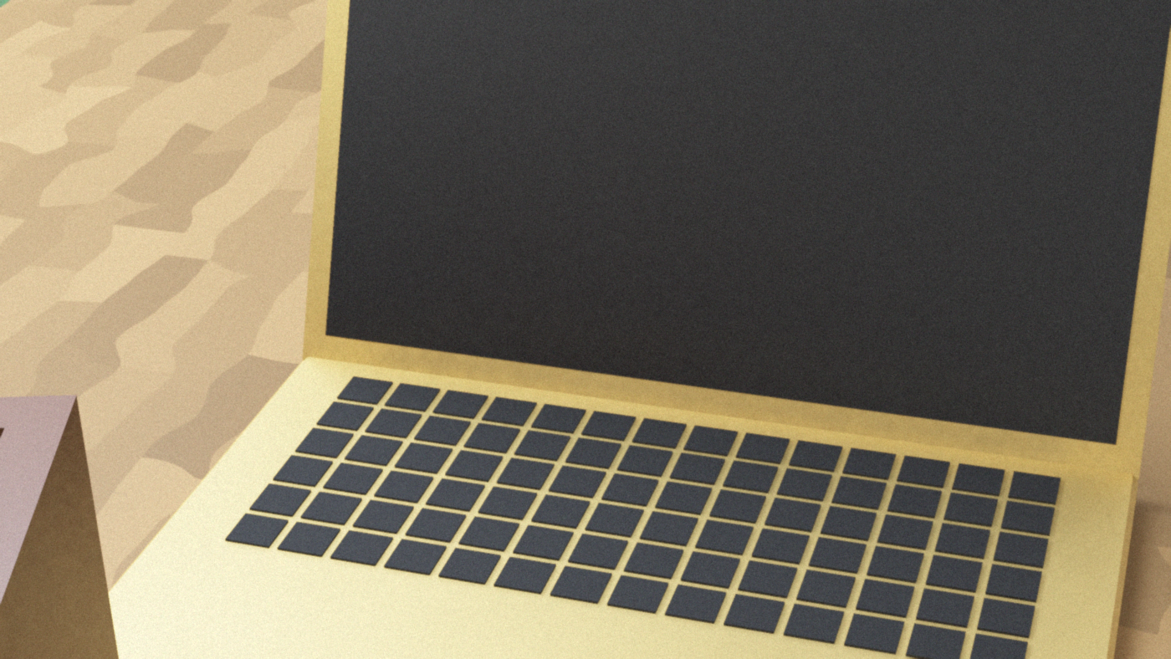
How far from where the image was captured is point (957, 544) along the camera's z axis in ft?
2.26

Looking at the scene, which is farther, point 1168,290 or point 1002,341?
point 1168,290

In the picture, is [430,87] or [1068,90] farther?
[430,87]

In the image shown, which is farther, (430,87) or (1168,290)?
(1168,290)

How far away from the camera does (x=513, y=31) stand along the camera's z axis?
0.77 m

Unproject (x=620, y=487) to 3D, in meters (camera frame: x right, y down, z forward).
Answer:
(0.012, 0.054, 0.721)

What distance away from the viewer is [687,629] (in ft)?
2.14

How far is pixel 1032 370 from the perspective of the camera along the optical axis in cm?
72.9

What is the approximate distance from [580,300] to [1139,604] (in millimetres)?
227

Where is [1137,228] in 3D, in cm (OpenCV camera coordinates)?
(18.8, -3.4, 71.3)

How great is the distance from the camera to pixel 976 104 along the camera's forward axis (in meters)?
0.72

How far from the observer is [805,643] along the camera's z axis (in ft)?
2.12

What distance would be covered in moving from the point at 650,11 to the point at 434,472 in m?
0.18

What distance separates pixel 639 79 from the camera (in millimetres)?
756

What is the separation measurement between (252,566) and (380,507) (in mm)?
51

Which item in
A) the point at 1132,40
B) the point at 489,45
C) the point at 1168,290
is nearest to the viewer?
the point at 1132,40

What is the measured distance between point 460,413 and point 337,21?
0.15m

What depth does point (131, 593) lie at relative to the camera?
0.67 metres

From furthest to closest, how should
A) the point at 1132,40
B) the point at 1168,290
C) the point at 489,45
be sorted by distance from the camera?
the point at 1168,290, the point at 489,45, the point at 1132,40

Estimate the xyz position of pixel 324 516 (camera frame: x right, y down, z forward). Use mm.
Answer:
(-88, 63, 709)

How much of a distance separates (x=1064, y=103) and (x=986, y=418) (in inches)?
4.44

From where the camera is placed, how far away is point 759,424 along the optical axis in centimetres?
75.7

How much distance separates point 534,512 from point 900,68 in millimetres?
200
